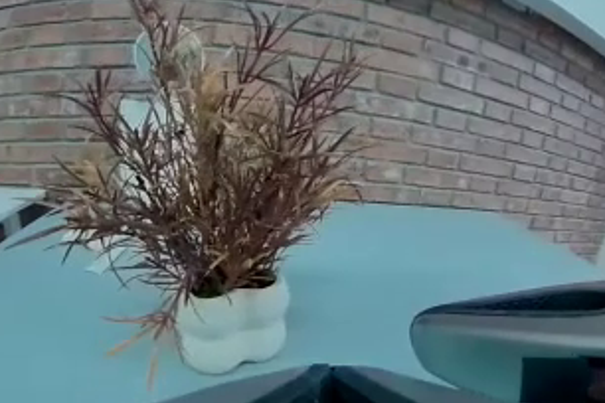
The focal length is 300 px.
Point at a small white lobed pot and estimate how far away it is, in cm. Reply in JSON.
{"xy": [232, 322], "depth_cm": 21.3}
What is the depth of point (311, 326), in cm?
30.3
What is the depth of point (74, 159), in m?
0.601
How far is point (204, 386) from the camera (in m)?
0.213
